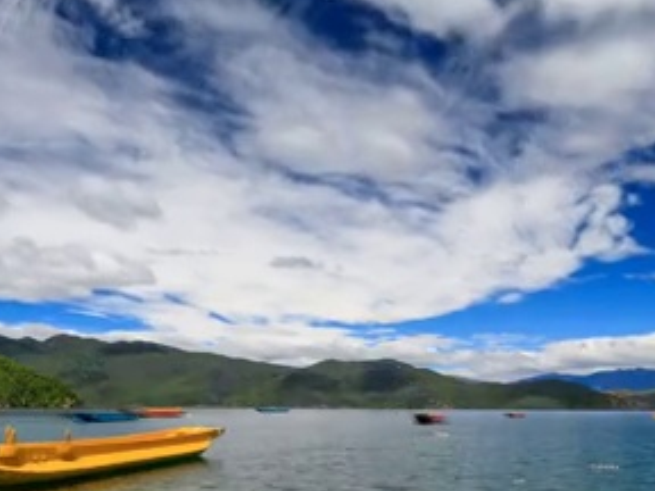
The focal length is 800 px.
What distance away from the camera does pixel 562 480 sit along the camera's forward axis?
6461cm

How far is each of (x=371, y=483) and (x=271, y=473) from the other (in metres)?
10.7

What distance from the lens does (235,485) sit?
55.2 m

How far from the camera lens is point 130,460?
60.2m

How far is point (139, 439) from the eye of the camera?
209ft

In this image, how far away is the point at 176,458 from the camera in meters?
70.4

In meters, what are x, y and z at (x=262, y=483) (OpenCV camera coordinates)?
(-4.81, 17.50, 57.76)

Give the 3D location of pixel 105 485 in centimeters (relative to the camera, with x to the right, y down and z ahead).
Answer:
(-1474, 1607, 5121)

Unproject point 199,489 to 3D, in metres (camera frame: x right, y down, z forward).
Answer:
(-8.39, 16.01, 50.84)

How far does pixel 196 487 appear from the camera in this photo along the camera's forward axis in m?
52.3

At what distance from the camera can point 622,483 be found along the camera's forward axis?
64969mm

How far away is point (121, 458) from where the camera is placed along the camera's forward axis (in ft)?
192

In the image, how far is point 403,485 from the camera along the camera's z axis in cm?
5769
